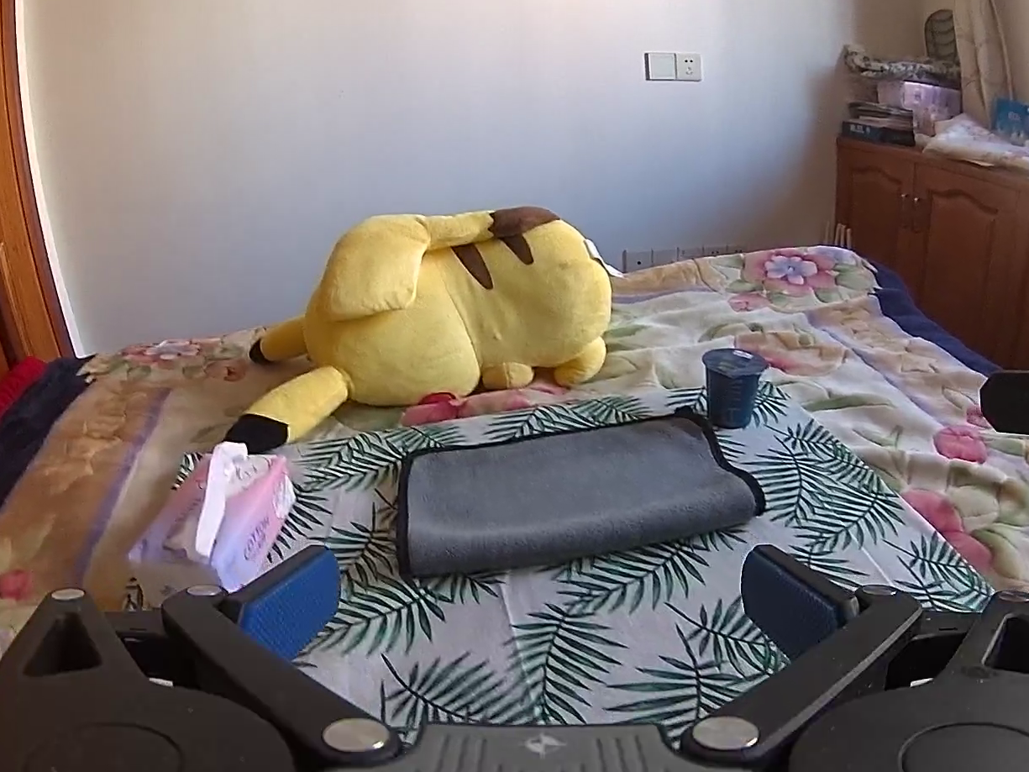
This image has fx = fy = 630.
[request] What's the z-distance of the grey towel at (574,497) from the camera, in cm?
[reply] 51.4 cm from the camera.
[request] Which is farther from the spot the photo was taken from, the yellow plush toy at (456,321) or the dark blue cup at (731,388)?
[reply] It would be the yellow plush toy.
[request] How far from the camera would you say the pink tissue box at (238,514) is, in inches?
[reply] Approximately 17.3 in.
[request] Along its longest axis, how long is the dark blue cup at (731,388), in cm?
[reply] 8.2 cm or so.
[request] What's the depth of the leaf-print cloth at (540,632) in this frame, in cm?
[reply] Roughly 40.0 cm from the viewpoint.
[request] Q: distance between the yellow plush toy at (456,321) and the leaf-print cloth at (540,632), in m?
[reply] Roughly 0.426 m in a straight line.
